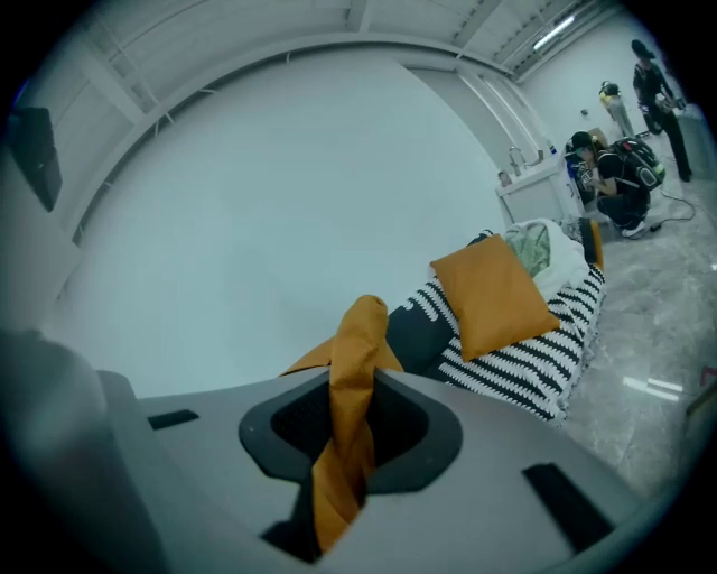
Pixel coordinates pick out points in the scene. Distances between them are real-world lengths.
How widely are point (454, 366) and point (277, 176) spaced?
118.8cm

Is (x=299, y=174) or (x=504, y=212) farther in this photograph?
(x=504, y=212)

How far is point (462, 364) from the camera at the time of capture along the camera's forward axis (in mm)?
588

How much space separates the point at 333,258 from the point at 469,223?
33.40 inches

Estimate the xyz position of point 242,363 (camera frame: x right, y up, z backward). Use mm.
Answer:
(-562, -376, -683)

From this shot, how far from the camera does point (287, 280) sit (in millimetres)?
724

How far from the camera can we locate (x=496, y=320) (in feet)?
1.59

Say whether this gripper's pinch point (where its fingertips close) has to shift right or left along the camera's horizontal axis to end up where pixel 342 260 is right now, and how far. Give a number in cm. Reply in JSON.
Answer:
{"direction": "left", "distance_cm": 6.9}

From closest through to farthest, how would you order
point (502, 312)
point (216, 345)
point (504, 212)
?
point (502, 312) < point (216, 345) < point (504, 212)

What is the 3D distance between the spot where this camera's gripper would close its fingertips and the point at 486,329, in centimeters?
59.9

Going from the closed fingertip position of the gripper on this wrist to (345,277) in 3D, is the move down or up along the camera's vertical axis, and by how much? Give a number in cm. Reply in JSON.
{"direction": "up", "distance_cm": 9.2}

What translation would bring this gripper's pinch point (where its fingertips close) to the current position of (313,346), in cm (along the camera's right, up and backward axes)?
(-20.5, -23.0, -64.1)

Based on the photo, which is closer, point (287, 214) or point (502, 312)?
point (502, 312)

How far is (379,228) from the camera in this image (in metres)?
0.80

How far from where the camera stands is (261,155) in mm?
685

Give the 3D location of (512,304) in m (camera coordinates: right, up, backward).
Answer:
(0.538, -0.064, -0.472)

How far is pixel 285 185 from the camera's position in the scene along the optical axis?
714mm

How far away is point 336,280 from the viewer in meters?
0.76

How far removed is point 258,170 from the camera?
68.6cm

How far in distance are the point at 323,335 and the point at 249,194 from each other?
30.41 inches

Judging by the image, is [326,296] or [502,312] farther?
[326,296]

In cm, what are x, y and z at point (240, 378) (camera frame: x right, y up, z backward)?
(-58.7, -45.7, -67.8)

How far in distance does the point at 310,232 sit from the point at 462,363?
86.3 cm

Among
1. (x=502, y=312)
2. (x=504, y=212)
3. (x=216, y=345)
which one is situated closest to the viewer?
(x=502, y=312)

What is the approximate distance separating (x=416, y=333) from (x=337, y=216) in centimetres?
65.4

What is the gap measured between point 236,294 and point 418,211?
3.255 ft

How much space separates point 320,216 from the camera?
746 millimetres
